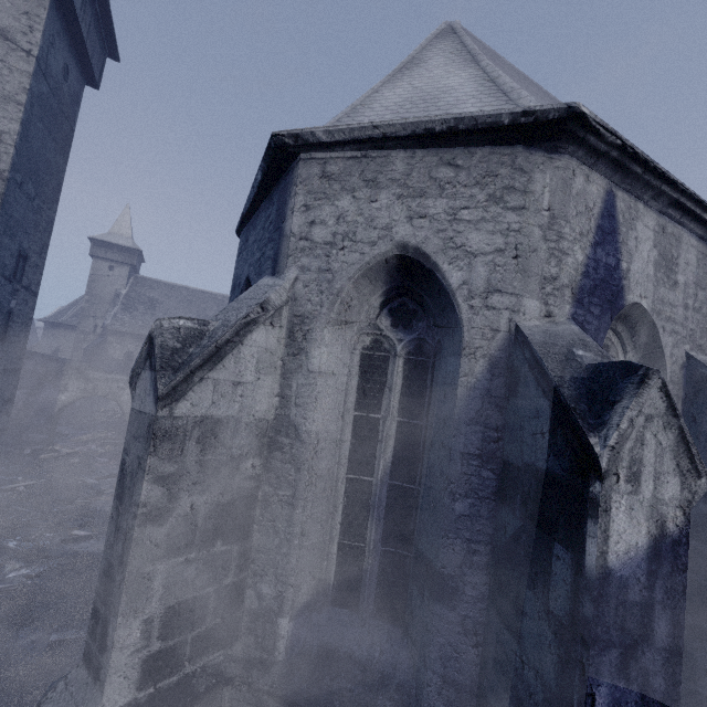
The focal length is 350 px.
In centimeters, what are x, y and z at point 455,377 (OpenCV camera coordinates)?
(93, 22, 321)

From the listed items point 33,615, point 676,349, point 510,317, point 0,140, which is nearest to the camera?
point 510,317

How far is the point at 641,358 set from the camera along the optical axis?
4066 mm

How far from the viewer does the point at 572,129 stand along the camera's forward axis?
10.3ft

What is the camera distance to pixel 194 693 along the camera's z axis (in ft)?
9.79

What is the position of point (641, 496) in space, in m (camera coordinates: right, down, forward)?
(1.56, 0.77, 1.91)

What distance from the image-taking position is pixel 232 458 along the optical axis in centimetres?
329

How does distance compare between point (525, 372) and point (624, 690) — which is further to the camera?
point (525, 372)

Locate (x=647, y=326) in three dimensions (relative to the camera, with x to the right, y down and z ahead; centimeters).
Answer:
(329, -30, 395)

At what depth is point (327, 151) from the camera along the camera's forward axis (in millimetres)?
3732

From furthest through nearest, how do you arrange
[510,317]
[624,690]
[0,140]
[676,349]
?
[0,140] → [676,349] → [510,317] → [624,690]

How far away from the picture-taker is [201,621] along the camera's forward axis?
10.3ft

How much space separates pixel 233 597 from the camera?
3.38 metres

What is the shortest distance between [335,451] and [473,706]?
7.49ft

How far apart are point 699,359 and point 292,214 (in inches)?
193

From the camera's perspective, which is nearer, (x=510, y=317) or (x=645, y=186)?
(x=510, y=317)

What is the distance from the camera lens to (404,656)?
10.6 ft

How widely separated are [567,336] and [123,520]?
12.8 ft

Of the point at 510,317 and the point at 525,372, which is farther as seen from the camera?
the point at 510,317

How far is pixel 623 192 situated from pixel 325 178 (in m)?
3.13

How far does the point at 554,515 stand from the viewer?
7.38 ft

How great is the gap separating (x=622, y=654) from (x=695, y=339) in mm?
4091

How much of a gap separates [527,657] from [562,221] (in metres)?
3.44
